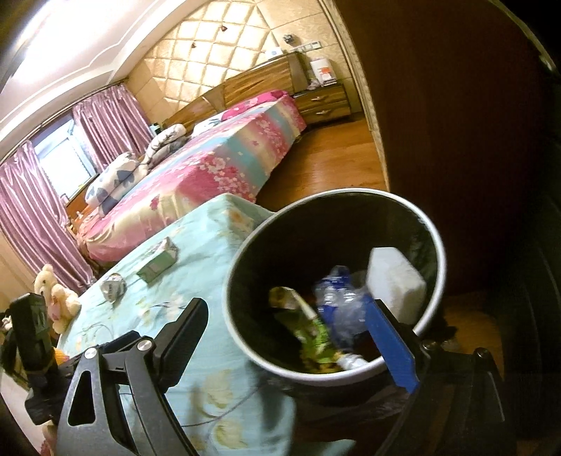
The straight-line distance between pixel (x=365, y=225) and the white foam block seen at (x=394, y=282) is 8.4 cm.
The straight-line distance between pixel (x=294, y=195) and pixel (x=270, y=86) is 143.5 cm.
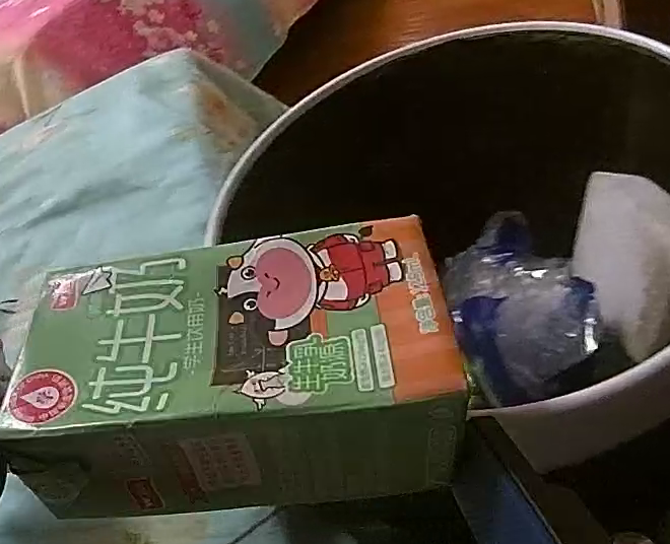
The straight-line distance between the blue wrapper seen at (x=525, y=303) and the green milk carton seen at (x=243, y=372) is 11.3 cm.
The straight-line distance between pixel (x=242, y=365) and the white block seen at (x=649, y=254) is 13.5 cm.
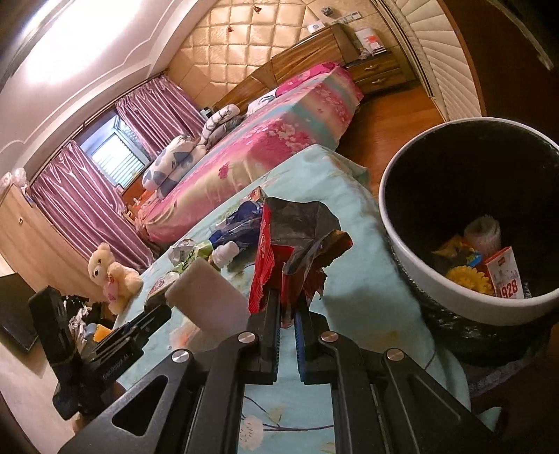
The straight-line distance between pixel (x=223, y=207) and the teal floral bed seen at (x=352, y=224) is 29.4 cm.
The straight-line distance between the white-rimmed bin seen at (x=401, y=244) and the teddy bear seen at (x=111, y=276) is 66.0 cm.
